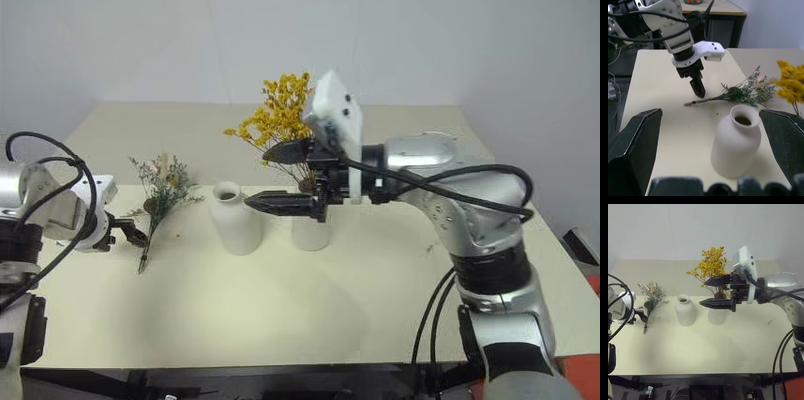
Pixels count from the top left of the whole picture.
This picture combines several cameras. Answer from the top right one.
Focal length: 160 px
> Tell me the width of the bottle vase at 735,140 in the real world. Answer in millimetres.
77 millimetres
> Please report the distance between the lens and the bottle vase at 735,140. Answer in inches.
10.1 inches
